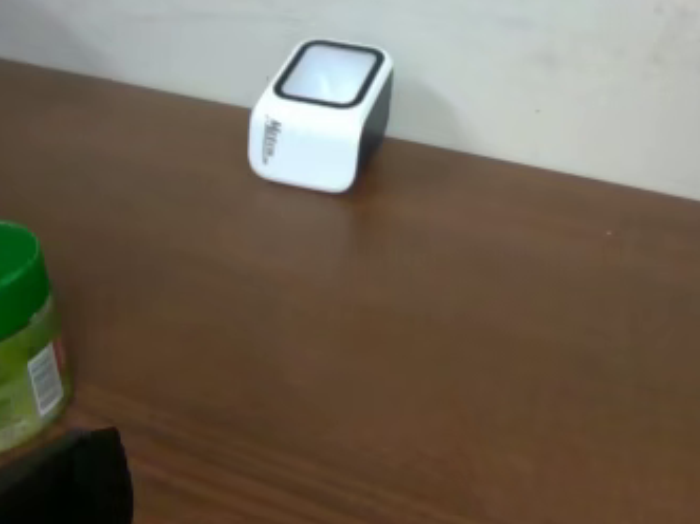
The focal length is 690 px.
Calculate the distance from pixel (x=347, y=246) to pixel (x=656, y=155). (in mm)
293 millimetres.
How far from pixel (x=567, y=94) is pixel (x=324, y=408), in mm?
370 millimetres.
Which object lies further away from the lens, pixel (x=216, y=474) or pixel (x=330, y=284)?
Pixel (x=330, y=284).
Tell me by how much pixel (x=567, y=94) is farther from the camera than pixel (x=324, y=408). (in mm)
220 millimetres.
